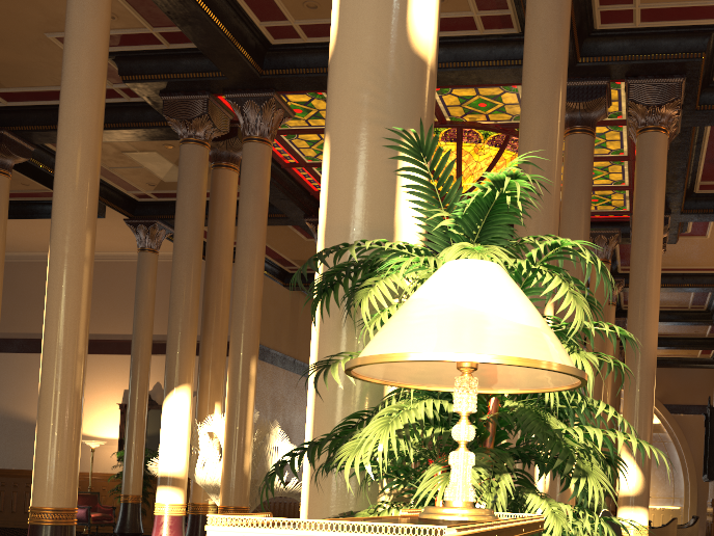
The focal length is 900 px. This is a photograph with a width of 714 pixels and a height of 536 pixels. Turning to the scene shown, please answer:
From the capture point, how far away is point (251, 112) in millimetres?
11854

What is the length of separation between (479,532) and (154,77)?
11.4 m

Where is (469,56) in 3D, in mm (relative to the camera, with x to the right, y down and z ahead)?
(1233, -2291, 10696)

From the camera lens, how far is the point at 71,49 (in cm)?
854

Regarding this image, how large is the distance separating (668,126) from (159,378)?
13758 mm

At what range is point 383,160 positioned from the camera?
9.63 feet

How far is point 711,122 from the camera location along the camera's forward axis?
445 inches

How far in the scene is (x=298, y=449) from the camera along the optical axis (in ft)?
7.80

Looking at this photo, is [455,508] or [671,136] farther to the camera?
[671,136]

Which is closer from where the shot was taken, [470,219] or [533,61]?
[470,219]

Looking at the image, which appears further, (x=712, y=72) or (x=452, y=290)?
(x=712, y=72)

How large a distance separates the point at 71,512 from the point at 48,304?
174cm

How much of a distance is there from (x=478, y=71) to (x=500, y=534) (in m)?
9.96

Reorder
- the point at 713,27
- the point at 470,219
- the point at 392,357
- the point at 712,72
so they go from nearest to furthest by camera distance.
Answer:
1. the point at 392,357
2. the point at 470,219
3. the point at 713,27
4. the point at 712,72

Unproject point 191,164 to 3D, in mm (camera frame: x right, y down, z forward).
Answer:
(-2013, -1189, 12008)

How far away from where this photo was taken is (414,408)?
6.78 ft

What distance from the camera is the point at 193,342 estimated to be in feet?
38.0

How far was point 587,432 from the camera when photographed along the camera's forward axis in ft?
7.12

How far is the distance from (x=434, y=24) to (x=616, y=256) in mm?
16072

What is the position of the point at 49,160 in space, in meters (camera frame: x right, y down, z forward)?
(-4.72, -1.53, 15.49)

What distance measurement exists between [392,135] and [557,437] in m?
1.18

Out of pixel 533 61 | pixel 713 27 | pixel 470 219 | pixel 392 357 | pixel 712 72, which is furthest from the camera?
pixel 712 72

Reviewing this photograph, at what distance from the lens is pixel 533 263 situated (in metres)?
2.25
